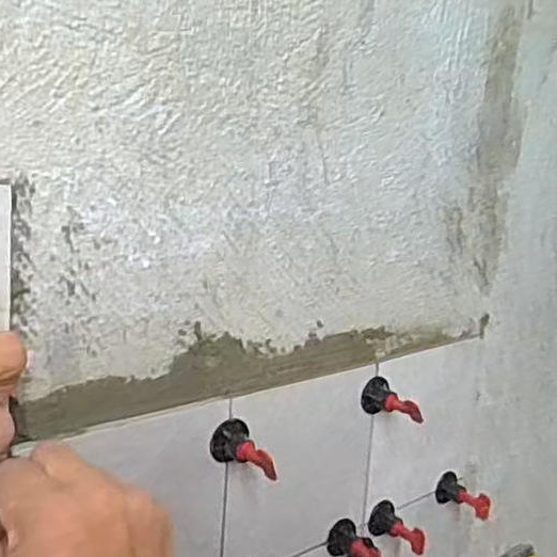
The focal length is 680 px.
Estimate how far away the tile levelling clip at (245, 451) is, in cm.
46.0
